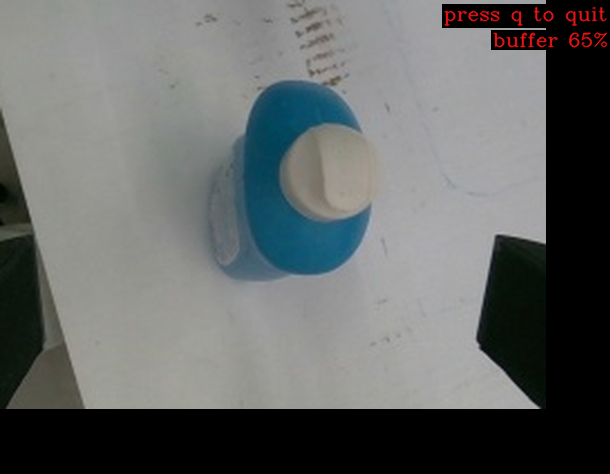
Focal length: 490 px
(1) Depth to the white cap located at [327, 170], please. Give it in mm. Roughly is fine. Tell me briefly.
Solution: 158 mm, roughly.
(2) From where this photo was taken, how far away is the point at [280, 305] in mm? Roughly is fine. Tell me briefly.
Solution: Its depth is about 349 mm.
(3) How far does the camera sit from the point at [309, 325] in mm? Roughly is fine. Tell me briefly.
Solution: It's 352 mm away.
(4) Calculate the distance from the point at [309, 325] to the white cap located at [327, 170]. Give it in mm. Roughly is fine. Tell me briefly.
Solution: approx 217 mm
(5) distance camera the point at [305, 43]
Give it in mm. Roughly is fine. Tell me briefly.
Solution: Roughly 381 mm.
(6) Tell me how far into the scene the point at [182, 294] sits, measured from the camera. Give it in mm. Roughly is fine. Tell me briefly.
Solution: Somewhere near 335 mm.
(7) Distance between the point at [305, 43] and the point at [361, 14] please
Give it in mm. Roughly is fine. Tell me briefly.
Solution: About 52 mm, straight-line.
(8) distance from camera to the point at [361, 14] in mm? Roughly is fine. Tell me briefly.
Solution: Approximately 395 mm.
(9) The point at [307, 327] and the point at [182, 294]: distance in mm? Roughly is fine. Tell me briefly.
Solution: 93 mm or so.
